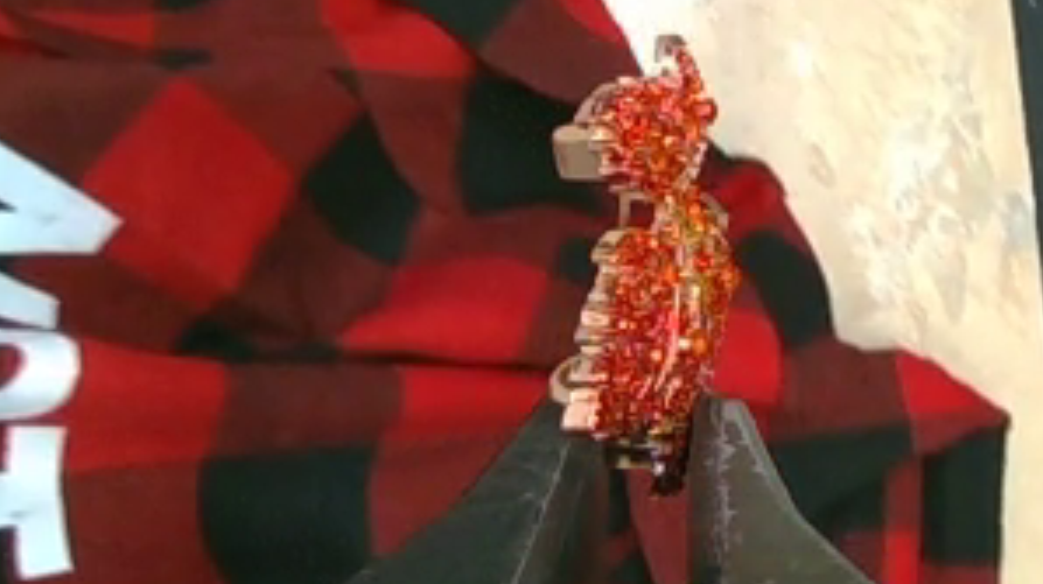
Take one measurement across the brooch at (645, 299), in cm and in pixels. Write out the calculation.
Real span ≈ 3.9 cm
Endpoints: (643, 466), (649, 71)
Apparent span = √((649 − 643)² + (466 − 71)²) = 395 px
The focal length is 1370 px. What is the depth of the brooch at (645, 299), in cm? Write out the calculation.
Distance from the camera = focal length × real span / apparent span = 1370 × 3.9 / 395 = 13.5 cm
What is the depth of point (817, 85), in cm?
39.3
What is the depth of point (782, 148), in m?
0.388
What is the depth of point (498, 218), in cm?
34.3
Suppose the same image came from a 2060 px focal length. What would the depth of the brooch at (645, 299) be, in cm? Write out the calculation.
Distance from the camera = focal length × real span / apparent span = 2060 × 3.9 / 395 = 20.3 cm
